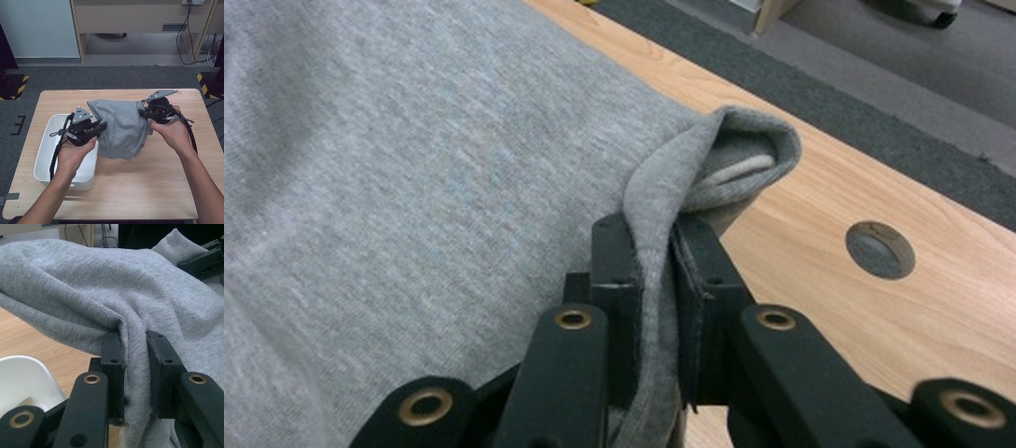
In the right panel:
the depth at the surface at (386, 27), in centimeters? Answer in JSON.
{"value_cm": 13.1}

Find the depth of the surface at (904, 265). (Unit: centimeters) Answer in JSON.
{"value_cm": 32.5}

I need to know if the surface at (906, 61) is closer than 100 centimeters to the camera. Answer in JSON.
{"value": false}

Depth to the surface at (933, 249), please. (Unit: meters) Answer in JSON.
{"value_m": 0.329}

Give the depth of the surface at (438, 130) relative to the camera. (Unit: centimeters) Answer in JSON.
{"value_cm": 11.5}

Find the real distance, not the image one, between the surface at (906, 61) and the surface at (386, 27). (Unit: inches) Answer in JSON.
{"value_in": 67.8}

